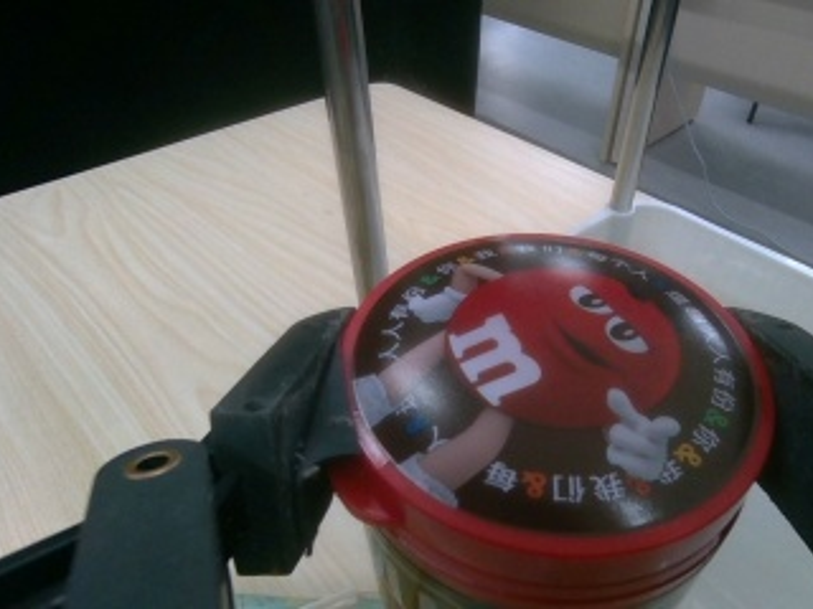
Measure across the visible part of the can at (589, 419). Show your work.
True size ≈ 5.8 cm
Endpoints: (354, 419), (773, 419)
Size in pixels = 773 − 354 = 419 px
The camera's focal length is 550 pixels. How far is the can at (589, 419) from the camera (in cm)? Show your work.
Distance from the camera = focal length × true size / size in pixels = 550 × 5.8 / 419 = 7.6 cm
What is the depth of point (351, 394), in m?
0.08
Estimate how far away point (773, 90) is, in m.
1.47
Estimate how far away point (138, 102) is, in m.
0.66
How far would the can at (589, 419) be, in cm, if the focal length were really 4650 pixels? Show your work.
Distance from the camera = focal length × true size / size in pixels = 4650 × 5.8 / 419 = 64.4 cm
